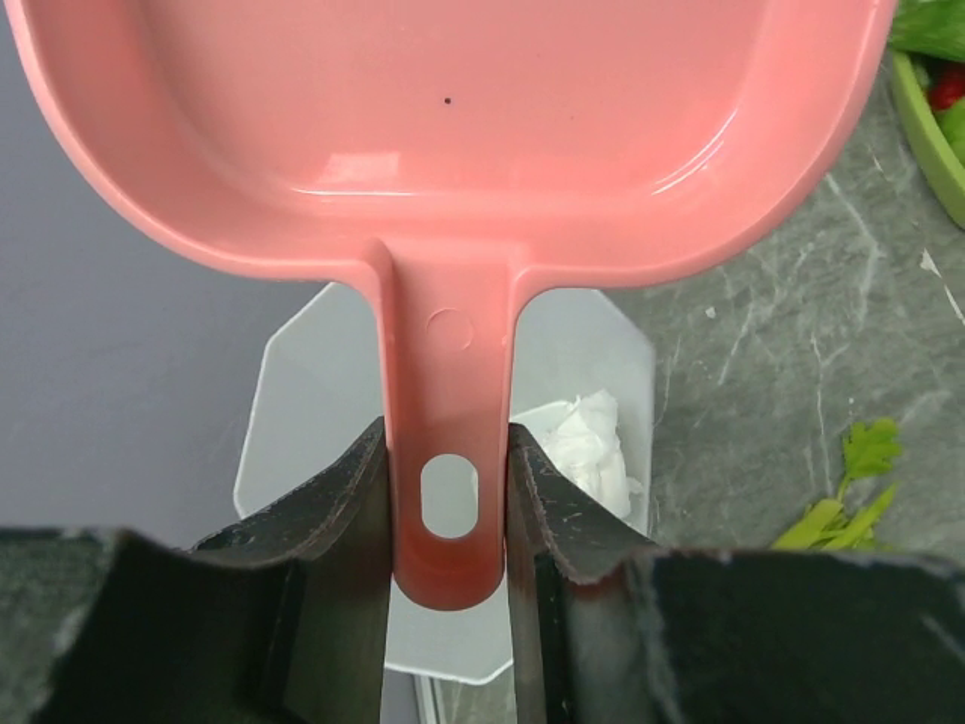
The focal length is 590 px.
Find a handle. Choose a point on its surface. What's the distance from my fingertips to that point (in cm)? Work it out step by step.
Where the fingertips would meet: at (457, 436), depth ≈ 14.9 cm
Handle: at (447, 308), depth ≈ 11.2 cm
Ahead = object depth − fingertip depth = 11.2 − 14.9 = -3.7 cm
Right of the fingertips ≈ 0.0 cm
Down from the fingertips ≈ -2.8 cm
Straight-line distance = √(ahead² + right² + down²) = √((-3.7)² + 0.0² + (-2.8)²) = 4.6 cm
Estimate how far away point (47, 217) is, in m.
0.34
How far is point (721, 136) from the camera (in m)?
0.12
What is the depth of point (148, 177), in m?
0.10
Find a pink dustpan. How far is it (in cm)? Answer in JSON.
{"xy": [444, 157], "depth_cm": 11.7}
